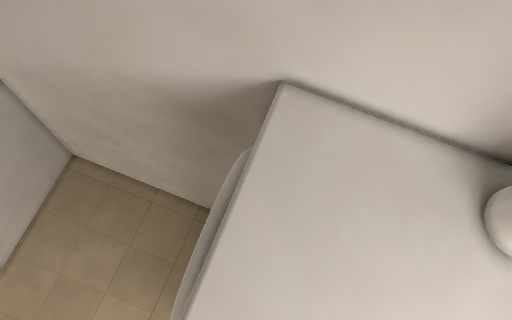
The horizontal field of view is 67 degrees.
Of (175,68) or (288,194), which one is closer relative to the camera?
(288,194)

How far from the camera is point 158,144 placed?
5.692 feet

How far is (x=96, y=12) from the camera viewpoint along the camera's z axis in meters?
0.98

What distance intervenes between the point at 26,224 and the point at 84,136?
2.522 feet

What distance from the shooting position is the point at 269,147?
2.832 feet

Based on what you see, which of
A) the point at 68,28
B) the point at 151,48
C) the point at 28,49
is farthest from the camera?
the point at 28,49

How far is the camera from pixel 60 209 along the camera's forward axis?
2.45 meters

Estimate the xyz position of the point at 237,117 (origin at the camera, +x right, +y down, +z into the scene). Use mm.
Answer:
(-58, -132, 1209)

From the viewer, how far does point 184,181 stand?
2.14 metres

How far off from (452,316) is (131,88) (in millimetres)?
1118

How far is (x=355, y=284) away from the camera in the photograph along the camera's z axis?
77.3cm

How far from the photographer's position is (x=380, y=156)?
878 millimetres

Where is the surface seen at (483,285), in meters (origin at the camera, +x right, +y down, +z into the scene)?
(0.465, 0.256, 0.793)

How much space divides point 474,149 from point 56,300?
7.582 ft

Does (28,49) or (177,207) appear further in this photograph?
(177,207)

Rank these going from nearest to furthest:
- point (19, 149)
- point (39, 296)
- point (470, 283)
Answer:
1. point (470, 283)
2. point (19, 149)
3. point (39, 296)

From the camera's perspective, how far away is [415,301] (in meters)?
0.77

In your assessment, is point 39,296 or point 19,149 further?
point 39,296

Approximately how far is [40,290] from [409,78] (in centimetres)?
235.8

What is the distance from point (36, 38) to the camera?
4.063 ft

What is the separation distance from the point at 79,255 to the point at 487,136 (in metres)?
2.27

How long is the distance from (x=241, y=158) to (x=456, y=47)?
1.841ft

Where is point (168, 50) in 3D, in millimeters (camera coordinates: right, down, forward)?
(-228, -285, 1013)
